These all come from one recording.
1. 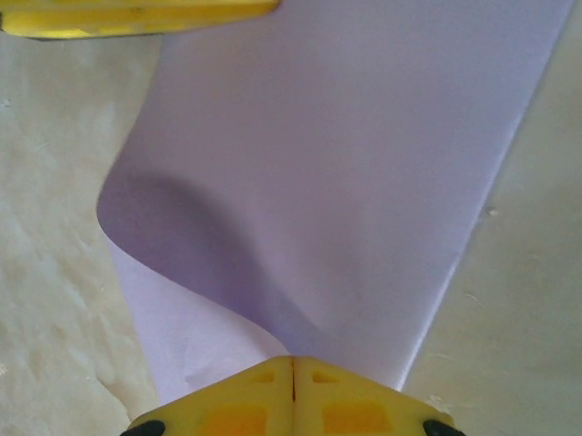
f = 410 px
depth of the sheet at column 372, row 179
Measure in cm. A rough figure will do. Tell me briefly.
Looks like 9 centimeters.

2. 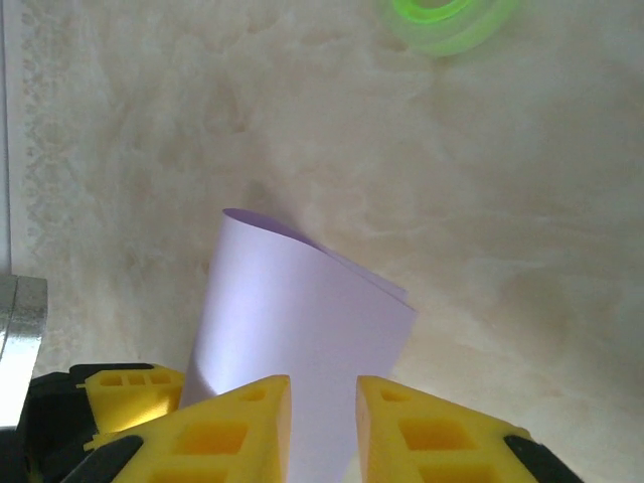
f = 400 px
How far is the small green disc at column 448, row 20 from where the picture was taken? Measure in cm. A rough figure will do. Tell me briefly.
11 centimeters from the camera.

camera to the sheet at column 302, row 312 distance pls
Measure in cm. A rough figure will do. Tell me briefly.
About 16 centimeters from the camera.

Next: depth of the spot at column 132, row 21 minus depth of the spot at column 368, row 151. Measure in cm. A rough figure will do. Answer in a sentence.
Depth difference is 12 centimeters.

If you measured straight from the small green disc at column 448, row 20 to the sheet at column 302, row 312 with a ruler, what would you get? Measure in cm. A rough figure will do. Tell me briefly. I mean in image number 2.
roughly 11 centimeters

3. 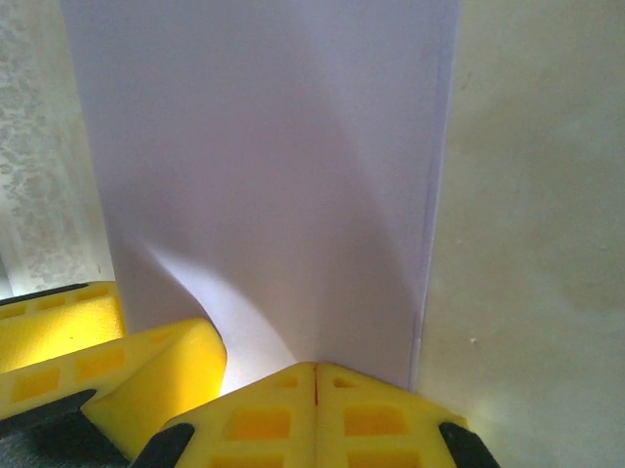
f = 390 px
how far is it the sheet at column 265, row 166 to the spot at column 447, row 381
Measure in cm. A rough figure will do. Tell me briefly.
Looks like 6 centimeters.

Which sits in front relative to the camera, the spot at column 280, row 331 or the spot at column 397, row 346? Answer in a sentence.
The spot at column 397, row 346 is closer to the camera.

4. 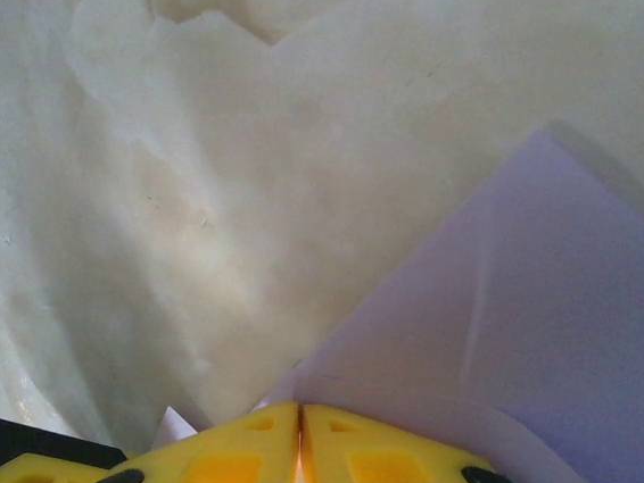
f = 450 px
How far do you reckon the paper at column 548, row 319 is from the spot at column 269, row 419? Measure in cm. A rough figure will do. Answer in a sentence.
I get 5 centimeters.

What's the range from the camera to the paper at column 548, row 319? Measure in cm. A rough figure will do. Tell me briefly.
Maybe 6 centimeters.

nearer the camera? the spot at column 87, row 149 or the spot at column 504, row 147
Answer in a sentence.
It looks like the spot at column 504, row 147 is nearer.

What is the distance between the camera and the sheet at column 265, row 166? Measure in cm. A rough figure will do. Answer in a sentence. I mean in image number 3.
The camera is 8 centimeters from the sheet at column 265, row 166.

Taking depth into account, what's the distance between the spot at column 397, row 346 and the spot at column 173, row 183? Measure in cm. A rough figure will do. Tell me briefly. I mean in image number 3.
About 7 centimeters, straight-line.

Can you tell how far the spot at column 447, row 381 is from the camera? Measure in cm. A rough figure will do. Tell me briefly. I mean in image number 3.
Looks like 7 centimeters.

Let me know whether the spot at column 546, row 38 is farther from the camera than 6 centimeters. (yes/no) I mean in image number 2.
yes

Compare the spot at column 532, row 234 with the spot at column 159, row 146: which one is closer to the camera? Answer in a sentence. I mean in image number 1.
That would be the spot at column 532, row 234.

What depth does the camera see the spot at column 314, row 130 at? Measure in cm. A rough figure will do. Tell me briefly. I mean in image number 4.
8 centimeters, roughly.

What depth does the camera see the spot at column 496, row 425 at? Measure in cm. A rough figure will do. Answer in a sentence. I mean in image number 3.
The spot at column 496, row 425 sits about 6 centimeters away.

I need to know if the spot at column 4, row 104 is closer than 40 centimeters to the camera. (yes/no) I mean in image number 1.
yes

